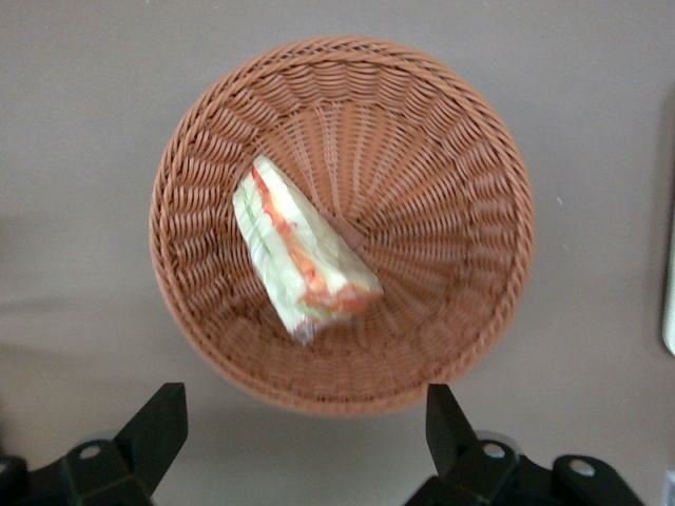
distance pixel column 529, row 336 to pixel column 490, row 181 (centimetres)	16.5
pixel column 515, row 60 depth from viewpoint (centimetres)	32.9
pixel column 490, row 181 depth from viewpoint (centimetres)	31.5
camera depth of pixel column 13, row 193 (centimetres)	35.9
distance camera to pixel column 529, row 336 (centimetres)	38.8
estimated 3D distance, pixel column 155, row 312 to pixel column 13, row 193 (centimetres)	16.0
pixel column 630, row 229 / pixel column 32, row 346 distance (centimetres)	56.9
